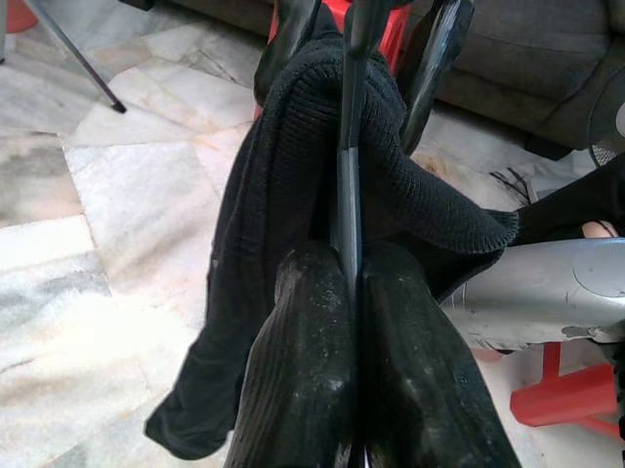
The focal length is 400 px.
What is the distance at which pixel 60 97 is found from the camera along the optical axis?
3.622ft

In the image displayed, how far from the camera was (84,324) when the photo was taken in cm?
81.3

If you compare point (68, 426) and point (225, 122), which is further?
point (225, 122)

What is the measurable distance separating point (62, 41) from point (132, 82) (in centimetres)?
24.9

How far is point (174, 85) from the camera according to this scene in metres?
1.199

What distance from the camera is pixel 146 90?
1173 mm

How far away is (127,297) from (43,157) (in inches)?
18.13

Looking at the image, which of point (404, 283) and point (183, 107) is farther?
point (183, 107)

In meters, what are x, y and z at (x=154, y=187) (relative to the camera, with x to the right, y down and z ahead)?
(-0.409, -0.119, 1.003)

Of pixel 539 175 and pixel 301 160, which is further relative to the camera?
pixel 539 175

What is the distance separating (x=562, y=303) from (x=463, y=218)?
9.37 inches

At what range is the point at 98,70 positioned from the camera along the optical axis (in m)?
1.185

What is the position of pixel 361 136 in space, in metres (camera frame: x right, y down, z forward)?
(0.011, -0.023, 0.092)

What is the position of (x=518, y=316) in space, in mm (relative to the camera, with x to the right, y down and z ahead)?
(163, 66, 316)

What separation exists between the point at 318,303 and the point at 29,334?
940 millimetres

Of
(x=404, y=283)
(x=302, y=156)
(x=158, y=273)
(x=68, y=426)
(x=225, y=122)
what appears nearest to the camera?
(x=404, y=283)

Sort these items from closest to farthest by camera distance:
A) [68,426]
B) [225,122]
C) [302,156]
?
[302,156] → [68,426] → [225,122]

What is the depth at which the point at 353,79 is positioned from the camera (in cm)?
7.6

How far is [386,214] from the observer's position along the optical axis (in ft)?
0.350

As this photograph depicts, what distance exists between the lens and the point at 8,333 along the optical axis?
0.781 meters

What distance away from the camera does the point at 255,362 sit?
62 millimetres

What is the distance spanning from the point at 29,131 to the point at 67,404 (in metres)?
0.719

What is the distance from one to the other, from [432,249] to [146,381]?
32.05 inches
